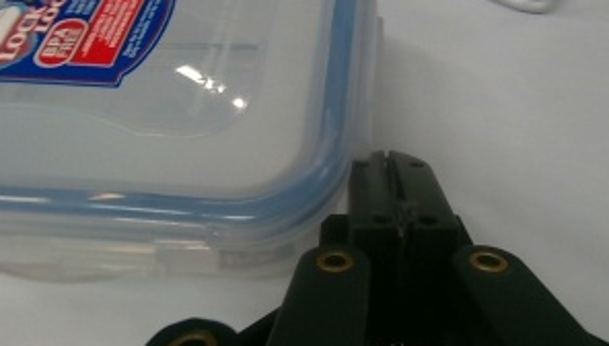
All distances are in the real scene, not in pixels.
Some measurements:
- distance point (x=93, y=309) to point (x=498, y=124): 123 millimetres
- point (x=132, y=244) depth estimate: 101 millimetres
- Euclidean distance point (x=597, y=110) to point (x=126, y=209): 137 millimetres
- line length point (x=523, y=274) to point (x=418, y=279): 17 millimetres
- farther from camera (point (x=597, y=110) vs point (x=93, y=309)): point (x=597, y=110)
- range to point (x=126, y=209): 99 millimetres
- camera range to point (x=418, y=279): 76 millimetres
